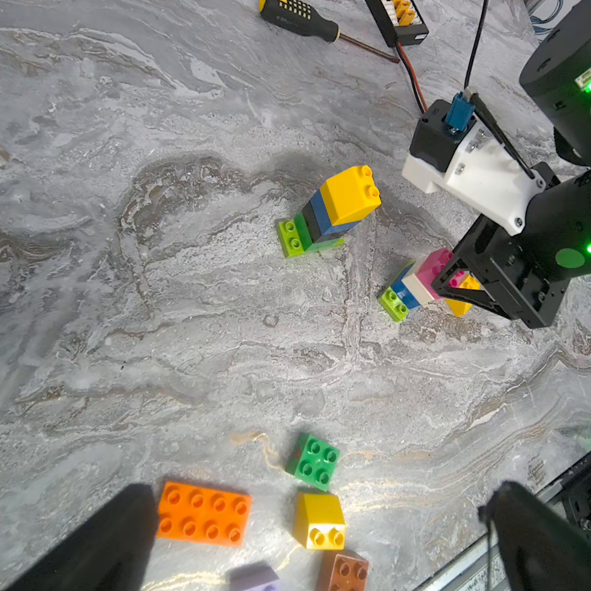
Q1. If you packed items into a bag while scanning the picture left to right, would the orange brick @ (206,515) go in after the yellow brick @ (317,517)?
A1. no

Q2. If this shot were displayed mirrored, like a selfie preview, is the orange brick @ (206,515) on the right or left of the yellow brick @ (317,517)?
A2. right

